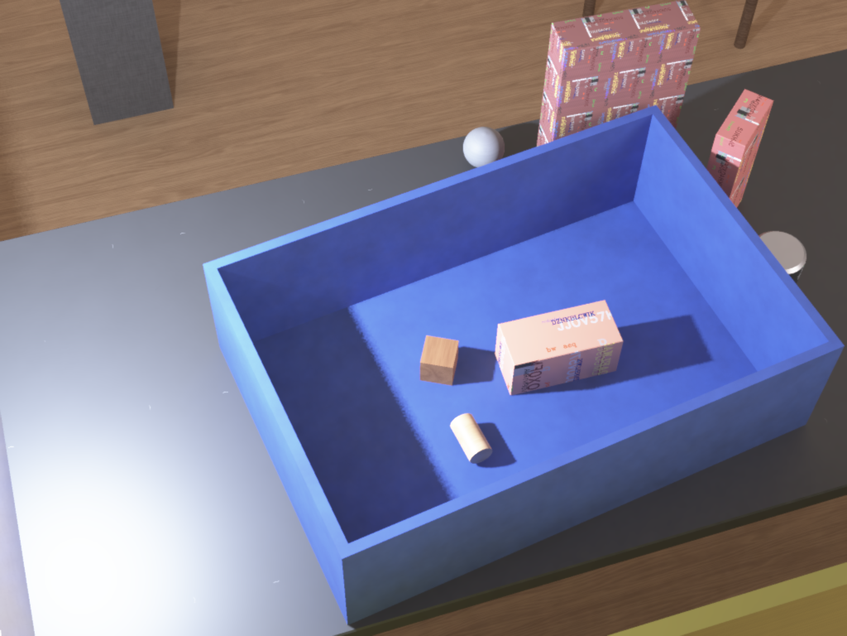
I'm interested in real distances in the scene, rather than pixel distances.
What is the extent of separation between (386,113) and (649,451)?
1811 mm

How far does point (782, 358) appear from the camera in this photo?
1.56 meters

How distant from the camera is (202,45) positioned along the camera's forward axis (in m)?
3.22

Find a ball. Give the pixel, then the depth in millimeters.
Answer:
(483,146), 1771 millimeters

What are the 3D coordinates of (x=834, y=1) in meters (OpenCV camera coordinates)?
(1.041, -0.802, 3.345)

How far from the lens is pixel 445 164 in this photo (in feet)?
5.97

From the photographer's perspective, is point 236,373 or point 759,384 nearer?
point 759,384

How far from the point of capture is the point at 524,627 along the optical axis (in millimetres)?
2380

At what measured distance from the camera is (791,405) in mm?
1517

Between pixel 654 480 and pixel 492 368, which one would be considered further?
pixel 492 368

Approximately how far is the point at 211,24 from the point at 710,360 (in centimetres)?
201.3

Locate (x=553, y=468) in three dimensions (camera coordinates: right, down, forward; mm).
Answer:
(134, 154, 1357)

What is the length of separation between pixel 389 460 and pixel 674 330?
0.40 meters

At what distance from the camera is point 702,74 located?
318.9 centimetres

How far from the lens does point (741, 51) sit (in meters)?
3.24

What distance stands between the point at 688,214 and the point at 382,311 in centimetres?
40.3

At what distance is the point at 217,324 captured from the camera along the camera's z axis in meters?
1.57

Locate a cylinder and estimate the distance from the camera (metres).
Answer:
[471, 438], 1.534 metres

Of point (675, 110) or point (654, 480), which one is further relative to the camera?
point (675, 110)
